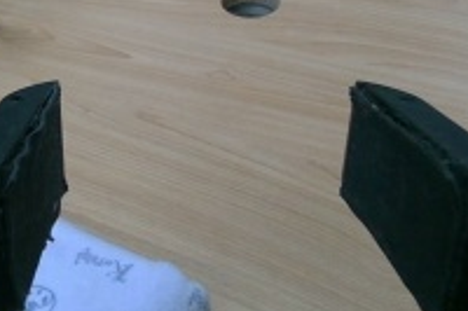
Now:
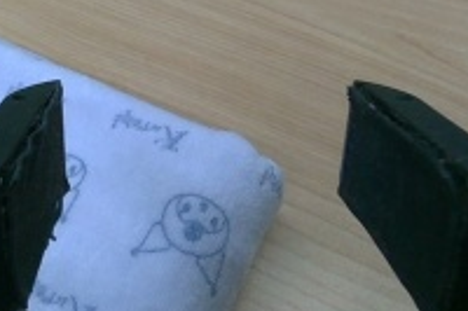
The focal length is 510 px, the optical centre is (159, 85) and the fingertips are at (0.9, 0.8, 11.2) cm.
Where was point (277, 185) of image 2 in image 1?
[203, 304]
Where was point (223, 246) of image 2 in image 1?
out of view
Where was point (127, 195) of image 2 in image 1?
out of view
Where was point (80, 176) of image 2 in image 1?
[50, 306]
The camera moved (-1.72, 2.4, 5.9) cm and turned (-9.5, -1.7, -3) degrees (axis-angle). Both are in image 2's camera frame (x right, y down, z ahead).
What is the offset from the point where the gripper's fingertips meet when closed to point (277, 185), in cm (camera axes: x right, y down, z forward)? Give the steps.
Same point in image 1: (203, 304)
Lens distortion: small
Corrected for the turn = (203, 304) rotated by (9.5, 1.7, 3) degrees = (207, 212)
Disparity in x = 207 − 277 = -70 px
Pixels from centre = 207 − 159 = 48 px
Depth = (focal length × move right − pixels from centre × move ahead) ÷ disparity = (510 × (-1.72) − 48 × 5.9) ÷ (-70) = (-877.2 − 283.2) ÷ (-70) = -1160.4 ÷ (-70) = 16.6 cm
Right of the camera = (x − centre x) × depth ÷ focal length = (277 − 159) × 16.6 ÷ 510 = 3.8 cm
Down from the camera = (y − centre y) × depth ÷ focal length = (185 − 85) × 16.6 ÷ 510 = 3.3 cm
Offset = (right, down, depth) − fingertips = (3.8, 3.3, 16.6) − (0.9, 0.8, 11.2) = (2.9, 2.5, 5.4) cm
Between the fingers? no
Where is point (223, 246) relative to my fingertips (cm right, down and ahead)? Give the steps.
Same point in image 1: out of view, so can't triangulate
Estimated depth ≈ 14.9 cm
Right of the camera = (x − centre x) × depth ÷ focal length = (223 − 159) × 14.9 ÷ 510 = 1.9 cm
Down from the camera = (y − centre y) × depth ÷ focal length = (246 − 85) × 14.9 ÷ 510 = 4.7 cm
Offset = (right, down, depth) − fingertips = (1.9, 4.7, 14.9) − (0.9, 0.8, 11.2) = (1.0, 3.9, 3.7) cm
Between the fingers? no
